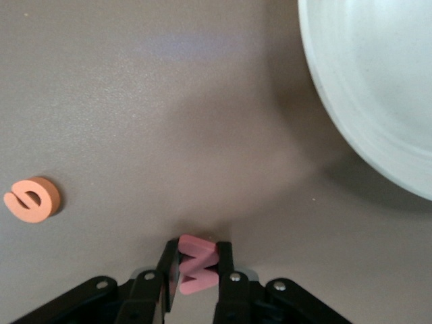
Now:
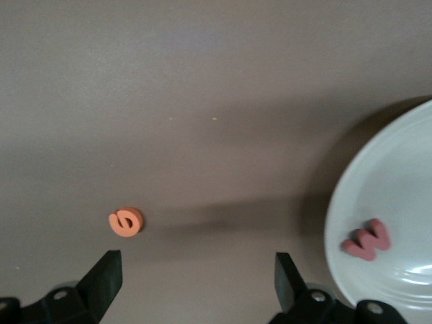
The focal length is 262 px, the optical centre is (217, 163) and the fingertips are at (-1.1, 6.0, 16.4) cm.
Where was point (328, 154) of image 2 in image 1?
out of view
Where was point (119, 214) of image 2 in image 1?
[15, 187]
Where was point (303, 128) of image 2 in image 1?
out of view
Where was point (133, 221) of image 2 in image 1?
[41, 196]
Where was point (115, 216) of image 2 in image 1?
[12, 193]
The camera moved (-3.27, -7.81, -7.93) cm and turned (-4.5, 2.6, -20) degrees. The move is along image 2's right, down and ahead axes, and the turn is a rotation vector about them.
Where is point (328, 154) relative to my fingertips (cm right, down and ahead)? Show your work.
In image 1: out of view, so can't triangulate
Depth ~ 19.9 cm
Right of the camera = (x - centre x) * depth / focal length = (328 - 217) * 19.9 / 262 = 8.4 cm
Down from the camera = (y - centre y) * depth / focal length = (154 - 163) * 19.9 / 262 = -0.7 cm
Offset = (right, down, depth) - fingertips = (8.4, -0.7, 19.9) - (-1.1, 6.0, 16.4) = (9.5, -6.7, 3.5) cm
Would the fingertips close on that exact spot? no
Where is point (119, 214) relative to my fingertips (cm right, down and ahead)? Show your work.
In image 1: (15, 187)
Lens distortion: small
Without the rotation = (15, 187) rotated by (4.5, -2.6, 20) degrees = (2, 92)
Parallax in y = 92 - 214 = -122 px
Pixels from centre = 92 - 163 = -71 px
Depth = (focal length * move down - pixels from centre * move ahead) / parallax = (262 * (-7.81) - (-71) * (-7.93)) / (-122) = (-2046.22 - 563.03) / (-122) = -2609.25 / (-122) = 21.4 cm
Right of the camera = (x - centre x) * depth / focal length = (119 - 217) * 21.4 / 262 = -8.0 cm
Down from the camera = (y - centre y) * depth / focal length = (214 - 163) * 21.4 / 262 = 4.2 cm
Offset = (right, down, depth) - fingertips = (-8.0, 4.2, 21.4) - (-1.1, 6.0, 16.4) = (-6.9, -1.8, 5.0) cm
Would the fingertips close on that exact spot? no
